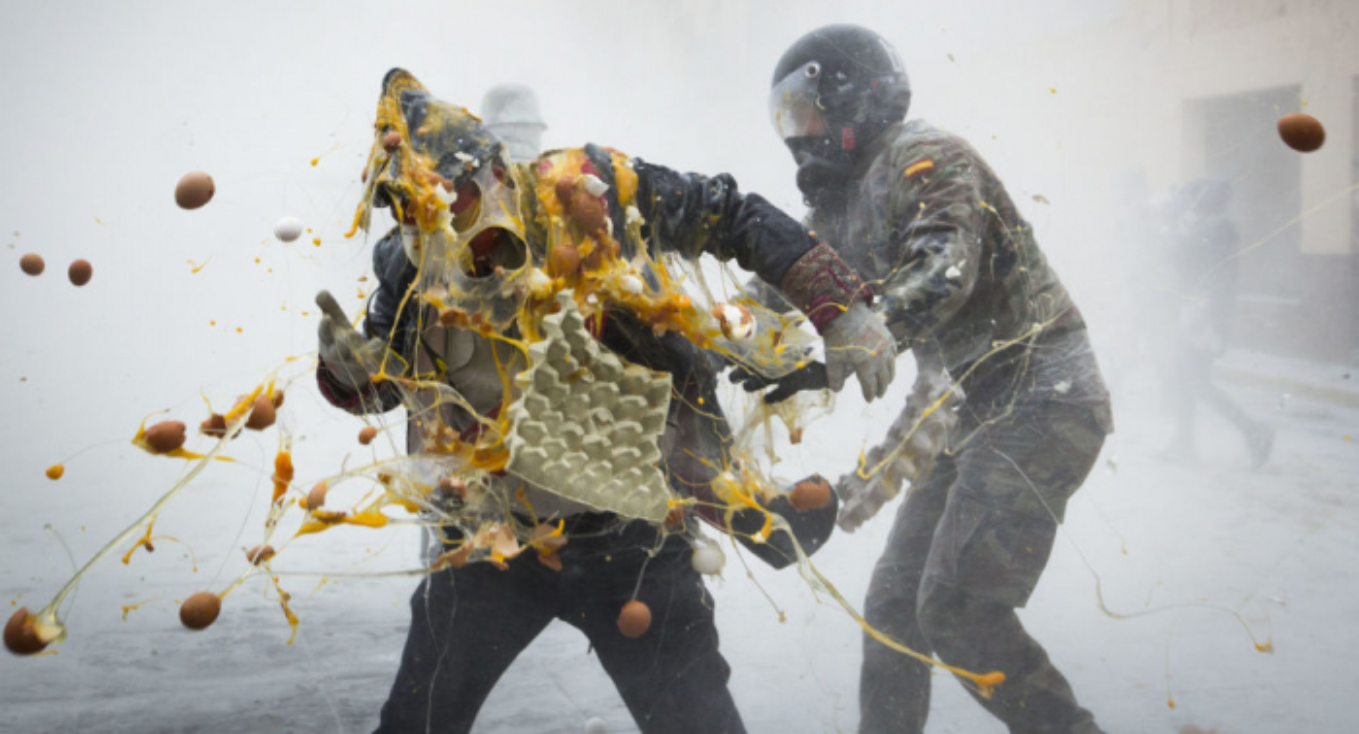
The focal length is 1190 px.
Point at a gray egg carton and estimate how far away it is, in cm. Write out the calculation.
Location: (589, 422)
Endpoints: (542, 321), (635, 517)
Size in the image = sqrt((635 - 542)^2 + (517 - 321)^2) = 217 px
Actual size ≈ 29.2 cm
Distance = focal length * actual size / size in the image = 1190 * 29.2 / 217 = 160.1 cm
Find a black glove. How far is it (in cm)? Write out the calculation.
Location: (783, 383)
Endpoints: (732, 383), (828, 379)
Size in the image = sqrt((828 - 732)^2 + (383 - 379)^2) = 96 px
Actual size ≈ 14.2 cm
Distance = focal length * actual size / size in the image = 1190 * 14.2 / 96 = 176.0 cm
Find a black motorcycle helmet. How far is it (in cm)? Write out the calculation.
Location: (835, 103)
Endpoints: (808, 204), (859, 26)
Size in the image = sqrt((859 - 808)^2 + (204 - 26)^2) = 185 px
Actual size ≈ 32.0 cm
Distance = focal length * actual size / size in the image = 1190 * 32.0 / 185 = 205.8 cm
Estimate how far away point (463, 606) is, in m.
1.82
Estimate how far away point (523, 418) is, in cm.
157.2
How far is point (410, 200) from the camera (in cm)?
158.7
